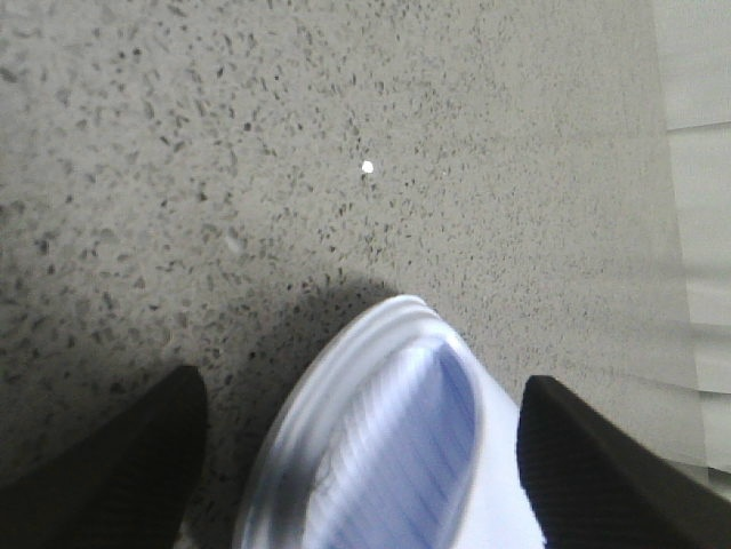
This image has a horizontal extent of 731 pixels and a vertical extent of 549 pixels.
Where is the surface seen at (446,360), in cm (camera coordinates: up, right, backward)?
(-3.2, 2.4, -16.7)

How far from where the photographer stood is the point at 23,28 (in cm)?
9.9

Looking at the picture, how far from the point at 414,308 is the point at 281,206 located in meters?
0.046

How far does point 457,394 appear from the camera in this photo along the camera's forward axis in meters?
0.161

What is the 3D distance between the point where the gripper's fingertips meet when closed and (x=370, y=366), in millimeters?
20

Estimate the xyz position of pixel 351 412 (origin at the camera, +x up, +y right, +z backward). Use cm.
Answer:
(-4.0, -0.4, -13.9)

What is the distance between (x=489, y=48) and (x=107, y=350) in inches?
7.40

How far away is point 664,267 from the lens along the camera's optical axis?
0.506 meters

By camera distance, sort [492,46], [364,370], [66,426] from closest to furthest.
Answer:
[66,426] < [364,370] < [492,46]

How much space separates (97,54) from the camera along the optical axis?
10.9 cm

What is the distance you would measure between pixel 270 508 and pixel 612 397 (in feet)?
1.131

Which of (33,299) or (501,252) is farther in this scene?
(501,252)

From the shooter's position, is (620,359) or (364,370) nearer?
(364,370)

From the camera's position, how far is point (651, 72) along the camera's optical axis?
0.439 metres

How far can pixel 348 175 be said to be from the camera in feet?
0.549

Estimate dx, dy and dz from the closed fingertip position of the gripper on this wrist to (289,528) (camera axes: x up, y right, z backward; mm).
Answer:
(-24, -15, 0)

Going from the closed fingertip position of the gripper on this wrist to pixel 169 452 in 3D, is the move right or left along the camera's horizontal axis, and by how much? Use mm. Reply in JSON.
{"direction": "left", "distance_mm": 32}

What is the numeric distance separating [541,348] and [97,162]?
24.1cm

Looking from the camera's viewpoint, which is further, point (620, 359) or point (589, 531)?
point (620, 359)

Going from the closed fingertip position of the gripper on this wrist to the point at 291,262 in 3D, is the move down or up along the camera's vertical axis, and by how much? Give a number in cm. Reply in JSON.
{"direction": "up", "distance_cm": 3.0}

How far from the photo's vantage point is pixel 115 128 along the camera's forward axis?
0.368 ft

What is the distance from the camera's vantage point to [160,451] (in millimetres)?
91

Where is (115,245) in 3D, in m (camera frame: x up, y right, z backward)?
(0.001, -0.050, -0.113)

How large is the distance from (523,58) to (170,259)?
200mm

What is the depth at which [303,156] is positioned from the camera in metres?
0.153

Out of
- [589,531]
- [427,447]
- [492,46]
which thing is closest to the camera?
[589,531]

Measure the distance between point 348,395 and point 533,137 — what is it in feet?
0.620
